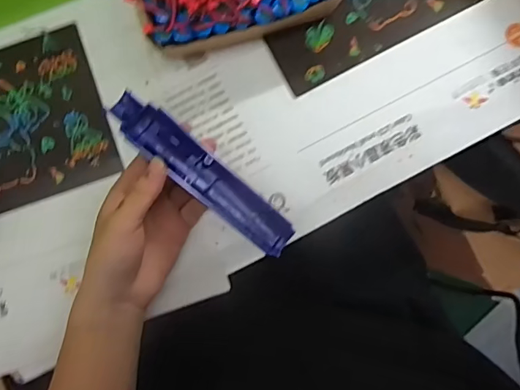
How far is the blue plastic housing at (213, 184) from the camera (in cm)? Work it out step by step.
Opposite edges: (117, 101), (285, 247)
Real size ≈ 17.0 cm
Size in pixels = √((285 - 117)² + (247 - 101)²) = 223 px
Focal length ≈ 470 px
Depth = focal length · real size / size in pixels = 470 · 17.0 / 223 = 35.8 cm
